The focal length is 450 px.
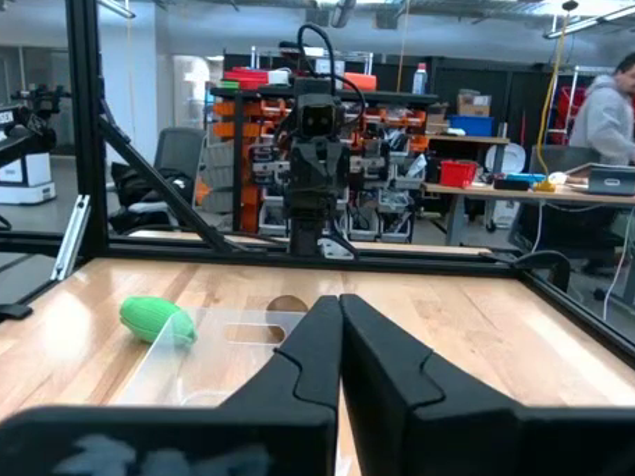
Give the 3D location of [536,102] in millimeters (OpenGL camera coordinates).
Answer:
(2113, 1313, -4433)

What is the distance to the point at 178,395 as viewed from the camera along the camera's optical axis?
403 millimetres

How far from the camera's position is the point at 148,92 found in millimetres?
4664

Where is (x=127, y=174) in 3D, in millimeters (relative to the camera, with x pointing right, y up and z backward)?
(-930, 310, -2144)

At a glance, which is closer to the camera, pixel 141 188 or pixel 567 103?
pixel 141 188

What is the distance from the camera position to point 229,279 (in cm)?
69.0

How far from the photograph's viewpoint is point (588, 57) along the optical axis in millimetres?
4647

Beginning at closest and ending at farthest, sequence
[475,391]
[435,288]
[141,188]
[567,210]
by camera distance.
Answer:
[475,391] → [435,288] → [141,188] → [567,210]

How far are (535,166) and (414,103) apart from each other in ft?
3.775

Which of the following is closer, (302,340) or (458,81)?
(302,340)

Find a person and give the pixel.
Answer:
[610, 102]

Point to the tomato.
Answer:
[287, 306]

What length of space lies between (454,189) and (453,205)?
15.17 inches

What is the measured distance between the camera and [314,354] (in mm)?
73

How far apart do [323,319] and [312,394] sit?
0.029m

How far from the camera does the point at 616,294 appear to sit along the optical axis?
9.722 ft

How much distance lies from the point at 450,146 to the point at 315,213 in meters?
3.193

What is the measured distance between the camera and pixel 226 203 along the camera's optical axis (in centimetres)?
276.1

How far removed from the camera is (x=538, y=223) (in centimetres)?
271.0
